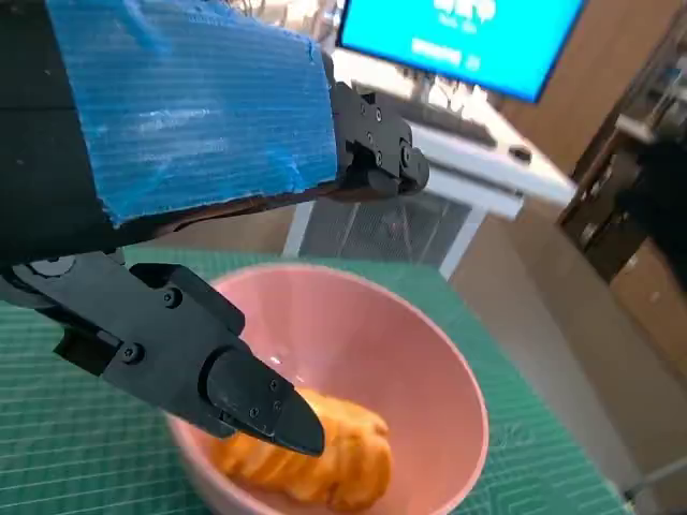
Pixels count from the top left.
What's the camera depth reading for point (340, 488)? In centimetres, please.
Answer:
Roughly 23.1 cm
In this picture, how far from the camera is the bowl located at (429, 355)? In centimetres, please.
Answer:
Roughly 31.9 cm
depth of point (188, 435)
In centimetres, please.
Answer:
Roughly 19.0 cm
Measure the straight-line distance from point (340, 488) to the bowl located at (429, 355). In centimetres, please.
Answer:
Roughly 12.3 cm
